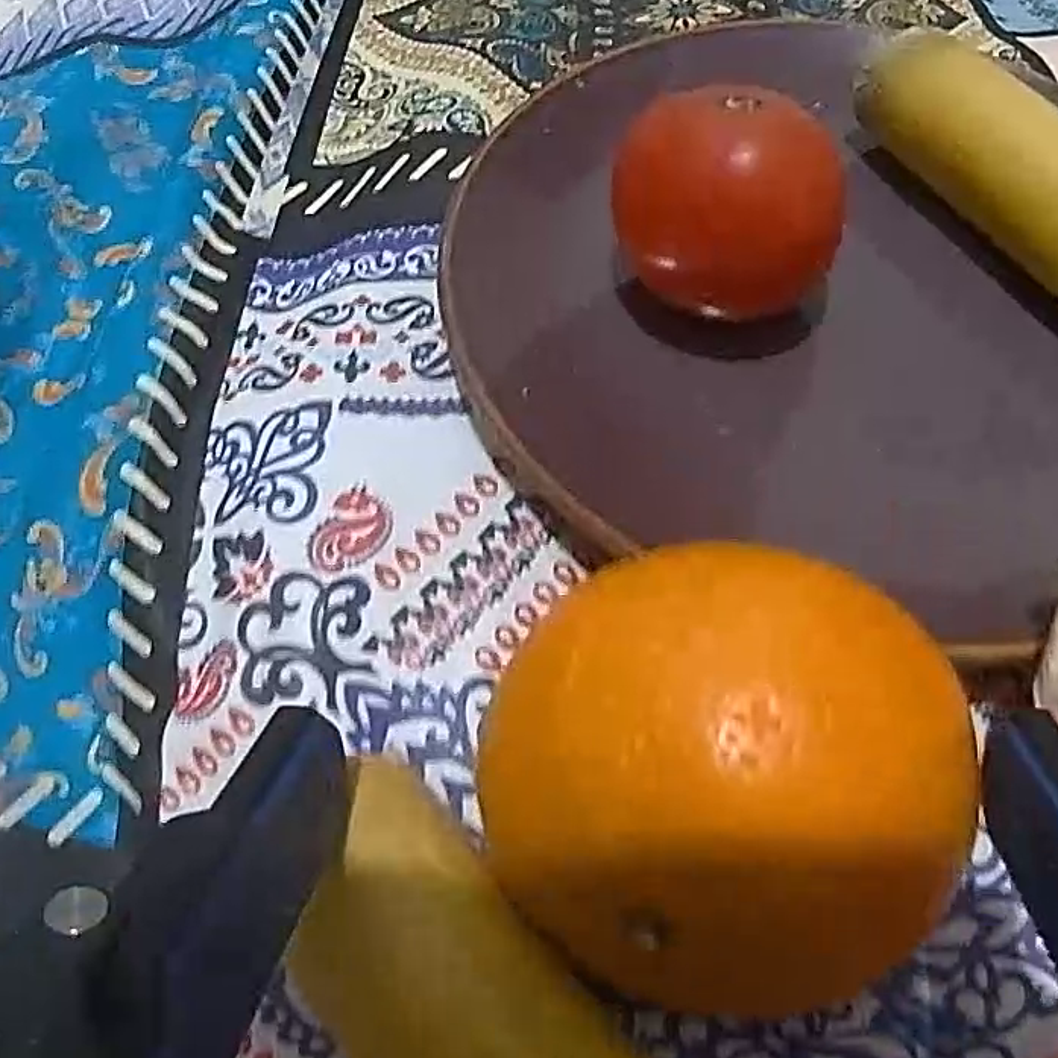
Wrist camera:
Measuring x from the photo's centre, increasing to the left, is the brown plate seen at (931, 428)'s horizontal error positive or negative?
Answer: negative
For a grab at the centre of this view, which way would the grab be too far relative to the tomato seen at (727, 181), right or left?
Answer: left
